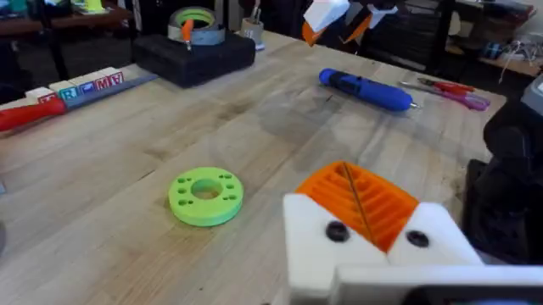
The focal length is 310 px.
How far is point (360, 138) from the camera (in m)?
0.551
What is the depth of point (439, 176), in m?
0.484
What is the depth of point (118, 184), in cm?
39.8
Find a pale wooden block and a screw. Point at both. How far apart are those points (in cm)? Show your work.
Pale wooden block: at (64, 88), depth ≈ 53.1 cm
Screw: at (336, 229), depth ≈ 11.4 cm
Difference in the image plane ≈ 40.3 cm
Depth difference = 53.1 − 11.4 = 41.7 cm
Distance = √(difference in the image plane² + depth difference²) = √(40.3² + 41.7²) = 58.0 cm
